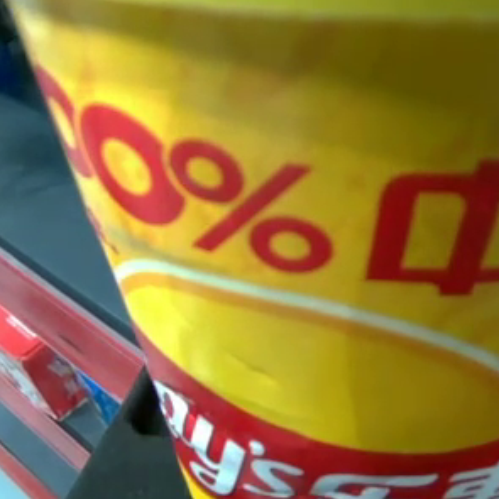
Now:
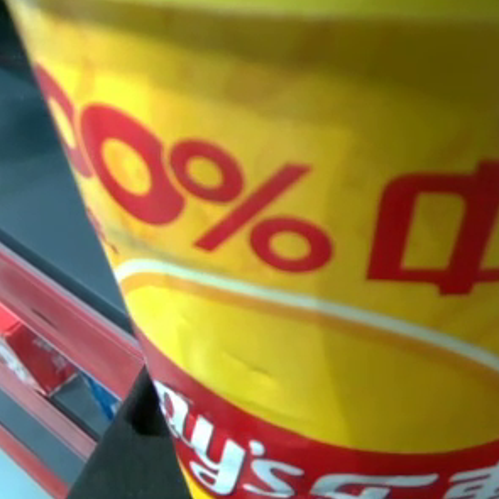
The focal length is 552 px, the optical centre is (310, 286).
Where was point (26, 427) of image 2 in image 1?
[32, 452]
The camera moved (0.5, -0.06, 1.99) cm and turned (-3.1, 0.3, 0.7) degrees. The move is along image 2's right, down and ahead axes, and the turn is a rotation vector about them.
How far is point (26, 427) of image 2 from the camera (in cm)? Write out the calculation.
Same point in image 1: (32, 452)
Lens distortion: small
Without the rotation = (32, 452) rotated by (3.1, -0.3, -0.7) degrees = (34, 424)
Shift in x = 34 − 26 = 8 px, too small to triangulate
Depth ≈ 96.8 cm
